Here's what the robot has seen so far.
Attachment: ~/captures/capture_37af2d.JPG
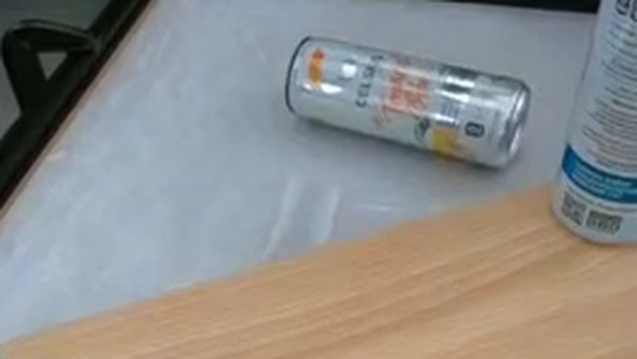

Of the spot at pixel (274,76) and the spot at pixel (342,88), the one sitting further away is the spot at pixel (274,76).
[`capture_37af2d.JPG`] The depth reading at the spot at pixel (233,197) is 20.8 inches.
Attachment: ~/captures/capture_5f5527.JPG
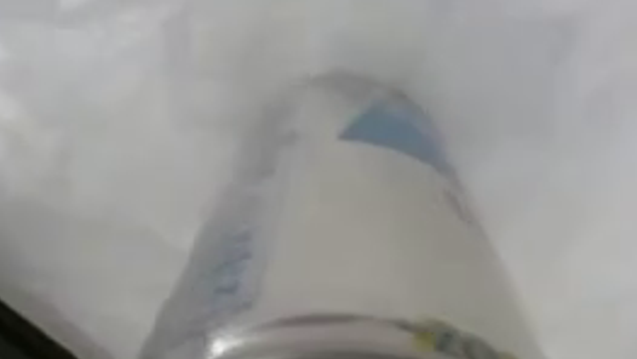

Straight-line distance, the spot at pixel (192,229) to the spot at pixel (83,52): 2.0 inches.
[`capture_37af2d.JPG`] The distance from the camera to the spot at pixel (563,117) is 23.1 inches.
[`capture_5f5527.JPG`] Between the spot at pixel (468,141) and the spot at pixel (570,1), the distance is 1.5 inches.
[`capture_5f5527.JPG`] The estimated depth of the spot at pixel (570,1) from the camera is 7.5 inches.
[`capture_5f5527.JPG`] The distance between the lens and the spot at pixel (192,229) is 8.2 inches.
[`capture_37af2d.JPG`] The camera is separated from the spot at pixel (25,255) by 19.3 inches.
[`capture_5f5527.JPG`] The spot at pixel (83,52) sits 7.7 inches from the camera.
